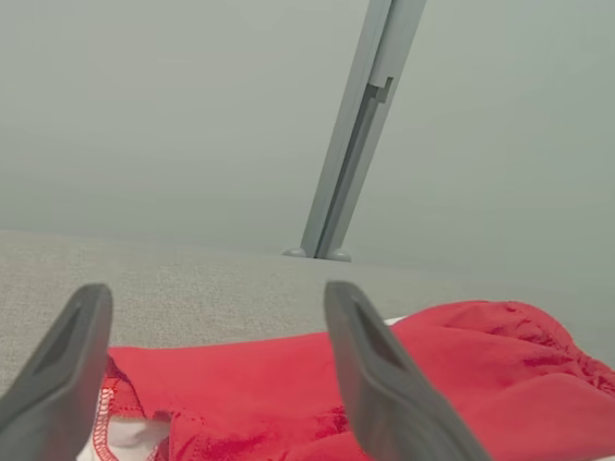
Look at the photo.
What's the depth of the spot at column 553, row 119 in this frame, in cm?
84
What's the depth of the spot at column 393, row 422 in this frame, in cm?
8
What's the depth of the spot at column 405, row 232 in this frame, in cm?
87
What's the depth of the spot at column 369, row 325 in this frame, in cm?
9
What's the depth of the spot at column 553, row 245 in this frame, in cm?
94
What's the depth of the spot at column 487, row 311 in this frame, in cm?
37
